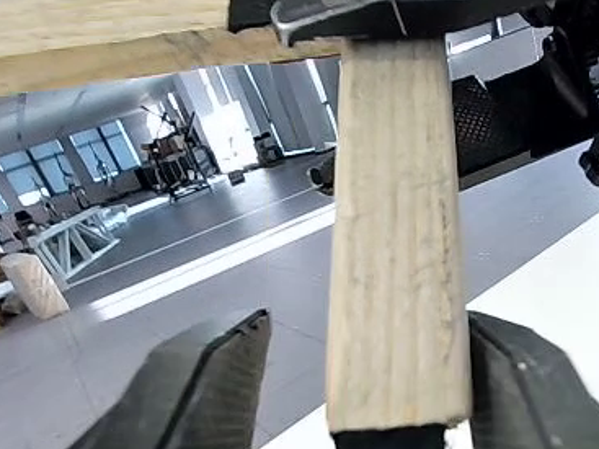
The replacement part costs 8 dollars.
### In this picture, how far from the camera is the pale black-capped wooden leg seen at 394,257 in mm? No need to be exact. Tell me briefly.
Close to 86 mm.

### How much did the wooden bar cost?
The photo can't tell me that.

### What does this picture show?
A close view from a gripper, with its dark jaws on either side of a pale wooden bar, in a large room with a grey floor.

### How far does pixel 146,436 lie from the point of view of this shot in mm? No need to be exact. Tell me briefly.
The depth is 61 mm.

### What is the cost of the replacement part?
8 dollars

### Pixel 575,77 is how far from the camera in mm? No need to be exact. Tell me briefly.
144 mm.

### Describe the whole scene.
A pale wooden bar with a black end runs down the picture between two dark gripper jaws, with another wooden piece across the top left. Behind them is a tilted view of a large room with a grey tiled floor and bright windows. Various equipment stands in the background, including a pale metal frame on the left.

